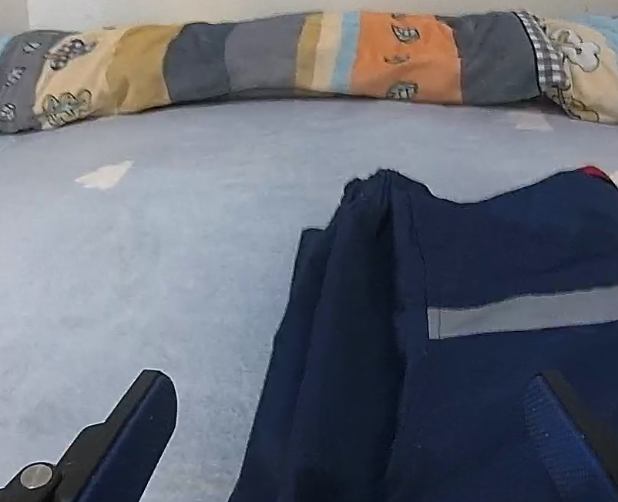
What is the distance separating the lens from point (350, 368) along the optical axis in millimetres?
221

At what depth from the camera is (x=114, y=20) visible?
1.146 meters

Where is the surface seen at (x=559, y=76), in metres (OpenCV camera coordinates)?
(0.369, -0.262, 0.603)

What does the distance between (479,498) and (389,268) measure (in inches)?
6.16

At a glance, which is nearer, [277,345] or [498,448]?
[498,448]

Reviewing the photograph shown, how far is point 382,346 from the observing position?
0.241 m

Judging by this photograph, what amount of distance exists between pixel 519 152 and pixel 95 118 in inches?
27.61

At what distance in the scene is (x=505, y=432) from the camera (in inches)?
7.34

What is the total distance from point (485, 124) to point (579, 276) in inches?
16.44

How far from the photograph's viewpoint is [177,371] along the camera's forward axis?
275 millimetres

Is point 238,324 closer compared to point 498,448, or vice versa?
point 498,448

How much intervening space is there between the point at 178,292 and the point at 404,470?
8.64 inches

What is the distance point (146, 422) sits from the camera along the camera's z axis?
3.59 inches

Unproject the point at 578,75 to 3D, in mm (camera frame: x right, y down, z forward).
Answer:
(415, -276, 618)

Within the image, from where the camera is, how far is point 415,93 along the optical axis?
0.691 metres

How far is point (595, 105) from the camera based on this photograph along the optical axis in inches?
24.46

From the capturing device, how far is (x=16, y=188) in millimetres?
553

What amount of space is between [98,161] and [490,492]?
604 millimetres

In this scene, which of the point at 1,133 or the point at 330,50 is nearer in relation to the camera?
the point at 330,50

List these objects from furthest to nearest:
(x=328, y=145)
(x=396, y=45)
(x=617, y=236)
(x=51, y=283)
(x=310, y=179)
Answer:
(x=396, y=45) → (x=328, y=145) → (x=310, y=179) → (x=51, y=283) → (x=617, y=236)

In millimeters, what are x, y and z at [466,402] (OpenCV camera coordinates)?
(72, 71, 204)

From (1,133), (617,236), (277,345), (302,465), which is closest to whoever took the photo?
(302,465)

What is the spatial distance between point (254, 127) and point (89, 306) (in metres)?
0.392
